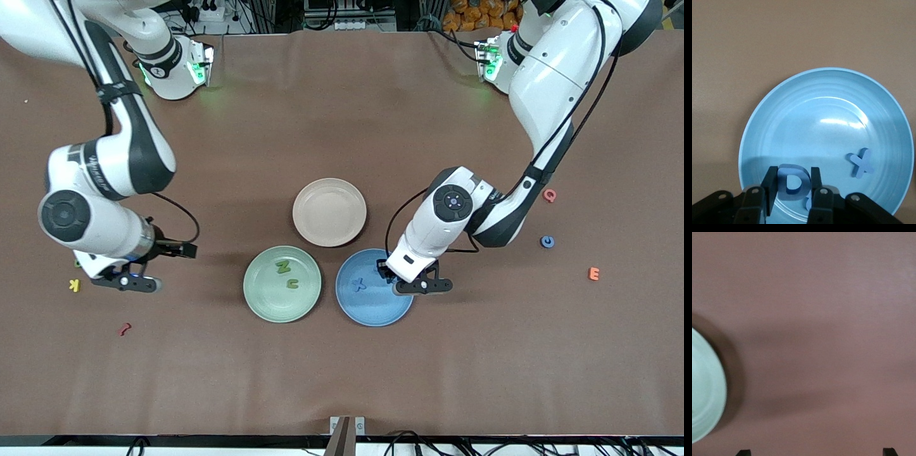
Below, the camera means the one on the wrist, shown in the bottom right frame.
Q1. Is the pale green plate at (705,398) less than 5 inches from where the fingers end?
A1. Nope

